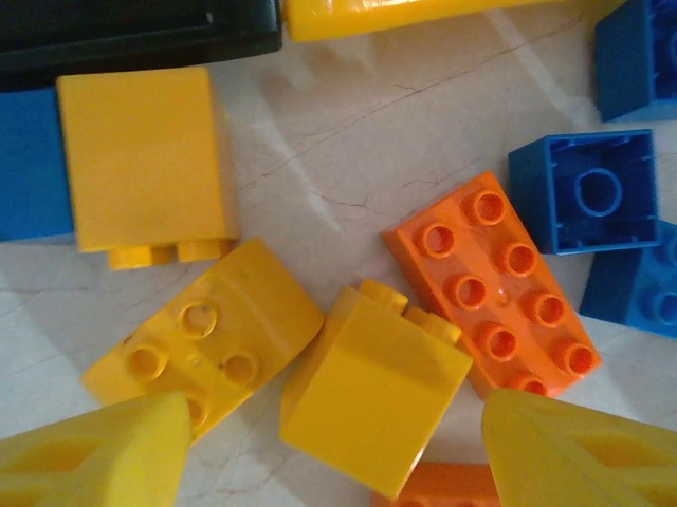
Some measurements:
<question>Which way do you shift the gripper sideways to narrow the gap between it and the orange brick near (469, 258)?</question>
<answer>Right</answer>
<question>quick one: in the image, would the orange brick near (469, 258) go down or up to get to the yellow brick near (370, 390)?</question>
<answer>Down</answer>
<question>Does forward motion of 5 cm put the gripper's fingertips on the far side of the point level with the orange brick near (469, 258)? (yes/no)</question>
<answer>Yes</answer>
